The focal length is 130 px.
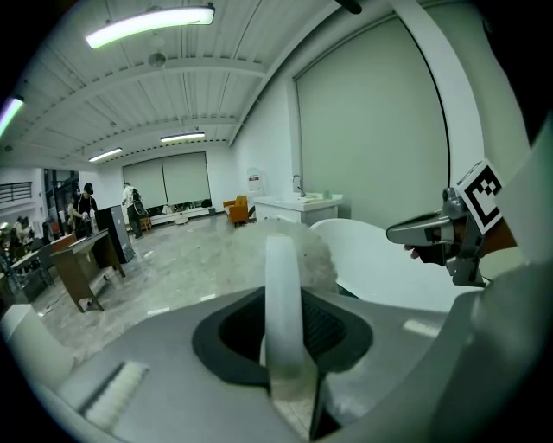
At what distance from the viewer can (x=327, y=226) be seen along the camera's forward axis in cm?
82.7

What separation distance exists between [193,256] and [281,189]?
167.1 cm

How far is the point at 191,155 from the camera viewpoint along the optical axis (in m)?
3.623

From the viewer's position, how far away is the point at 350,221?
2.920ft

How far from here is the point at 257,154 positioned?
2383 mm

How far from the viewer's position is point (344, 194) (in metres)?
1.171

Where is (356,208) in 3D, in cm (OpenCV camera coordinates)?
(72.6, -13.2, 108.9)

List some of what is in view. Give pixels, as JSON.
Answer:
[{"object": "handle", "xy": [283, 302]}]

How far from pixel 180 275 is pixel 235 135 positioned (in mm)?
3729

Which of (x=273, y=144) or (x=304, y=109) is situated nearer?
(x=304, y=109)

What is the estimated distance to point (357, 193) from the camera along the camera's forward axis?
105.0cm

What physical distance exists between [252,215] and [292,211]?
1499 millimetres

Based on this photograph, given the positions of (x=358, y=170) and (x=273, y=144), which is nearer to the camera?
(x=358, y=170)

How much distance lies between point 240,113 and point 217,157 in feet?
6.310

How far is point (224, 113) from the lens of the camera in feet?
7.776

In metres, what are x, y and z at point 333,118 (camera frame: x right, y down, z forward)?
(0.553, -1.040, 1.033)

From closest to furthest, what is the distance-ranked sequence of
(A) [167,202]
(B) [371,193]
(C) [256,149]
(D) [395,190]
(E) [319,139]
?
(D) [395,190]
(B) [371,193]
(E) [319,139]
(C) [256,149]
(A) [167,202]

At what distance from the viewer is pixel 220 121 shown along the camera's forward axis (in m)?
2.504
